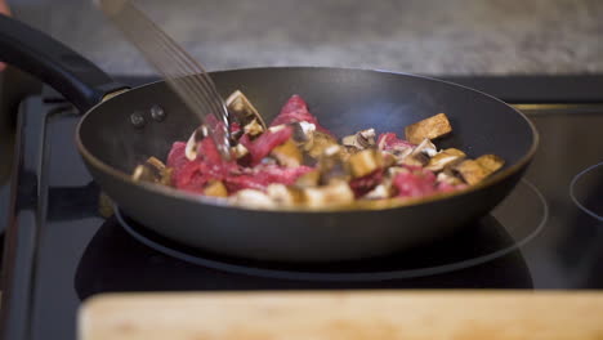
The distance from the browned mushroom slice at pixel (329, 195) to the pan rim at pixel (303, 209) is four centimetres.
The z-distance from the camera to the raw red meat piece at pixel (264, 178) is seventy centimetres.
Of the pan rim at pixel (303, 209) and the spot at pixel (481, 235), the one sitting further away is the spot at pixel (481, 235).
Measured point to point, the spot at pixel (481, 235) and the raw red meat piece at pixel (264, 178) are fourteen centimetres apart.
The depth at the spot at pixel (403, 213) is sixty-one centimetres.
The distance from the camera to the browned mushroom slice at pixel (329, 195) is sixty-three centimetres.
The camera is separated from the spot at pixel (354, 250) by sixty-three centimetres.
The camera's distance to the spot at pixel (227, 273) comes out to sixty-six centimetres.
